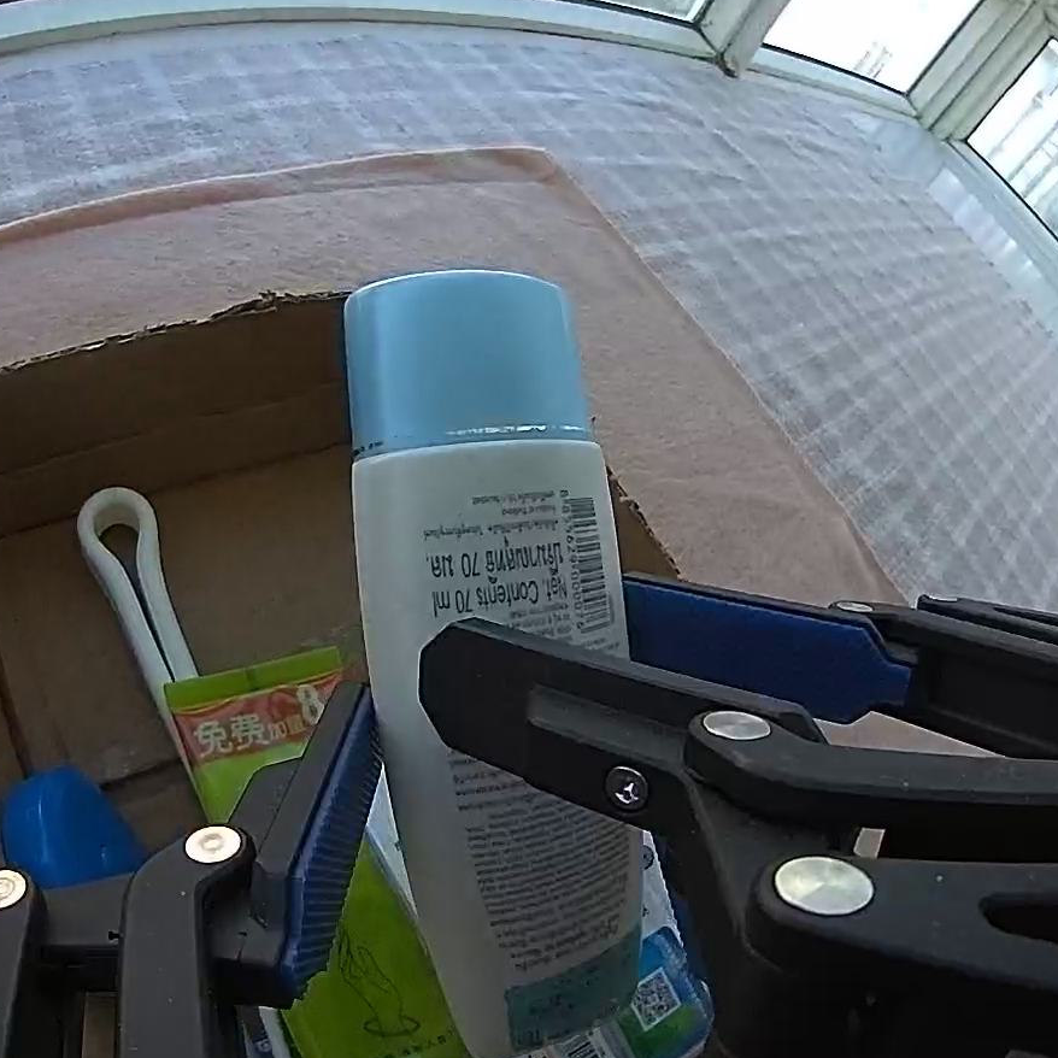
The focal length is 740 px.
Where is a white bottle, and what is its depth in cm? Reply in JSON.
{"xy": [480, 487], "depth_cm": 11.4}
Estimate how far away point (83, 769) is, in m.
0.161
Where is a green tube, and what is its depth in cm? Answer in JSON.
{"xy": [372, 1032], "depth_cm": 13.7}
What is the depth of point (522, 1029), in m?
0.109
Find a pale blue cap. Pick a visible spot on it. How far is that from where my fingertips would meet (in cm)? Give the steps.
Where the fingertips would meet: at (507, 702), depth ~ 13.1 cm
Pale blue cap: at (453, 357), depth ~ 11.8 cm
Forward = object depth - fingertip depth = 11.8 - 13.1 = -1.3 cm
Right of the fingertips ~ -0.9 cm
Down from the fingertips ~ -5.9 cm
Distance = sqrt(forward**2 + right**2 + down**2) = sqrt((-1.3)**2 + (-0.9)**2 + (-5.9)**2) = 6.1 cm
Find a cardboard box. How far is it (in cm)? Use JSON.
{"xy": [225, 417], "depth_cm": 20.6}
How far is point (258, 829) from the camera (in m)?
0.082
